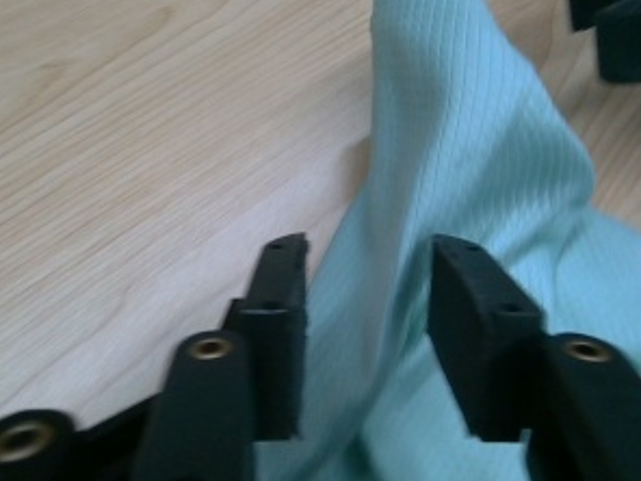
Question: is the surface at (x=276, y=460) nearer to camera compared to the surface at (x=63, y=336)
Reply YES or NO.
Answer: YES

Question: is the surface at (x=557, y=44) nearer to camera compared to the thin ribbed pale turquoise cloth at (x=468, y=172)
Reply YES or NO.
Answer: NO

Question: is the surface at (x=22, y=345) nearer to camera compared to the surface at (x=401, y=224)
Reply YES or NO.
Answer: NO

Question: need distance the thin ribbed pale turquoise cloth at (x=468, y=172) to the surface at (x=557, y=44)
Measure in cm. A rough figure will do. Leave out the unit.
Answer: 14

Question: Estimate the distance from the camera to the surface at (x=436, y=371). Measure in cm. A rough figure will do. Leave out the unit.
Answer: 12

